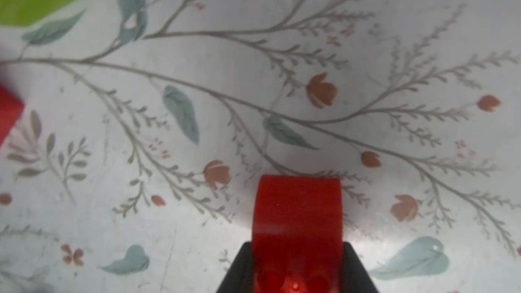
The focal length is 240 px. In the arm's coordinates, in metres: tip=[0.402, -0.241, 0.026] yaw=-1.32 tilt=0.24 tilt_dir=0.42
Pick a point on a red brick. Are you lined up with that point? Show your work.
Red brick: pixel (297, 219)
Going straight down, the gripper lands at: (294, 253)
Offset right in the picture ≈ 0.001 m
Offset up in the picture ≈ 0.020 m
Picture right, in the arm's axes = (cos(yaw), sin(yaw)) = (cos(-1.32), sin(-1.32)) = (0.248, -0.969)
Picture up, in the arm's axes = (-sin(yaw), cos(yaw)) = (0.969, 0.248)
Move = offset right × picture right + offset up × picture up = 0.001 × (0.248, -0.969) + 0.020 × (0.969, 0.248) = (0.020, 0.004) m
Goal = tip + move = (0.402, -0.241) + (0.020, 0.004) = (0.422, -0.237) m
Length of the move = √(0.020² + 0.004²) = 0.02040 m
Lined up (within 0.02 m)? 0.02040 ≥ 0.02, so no
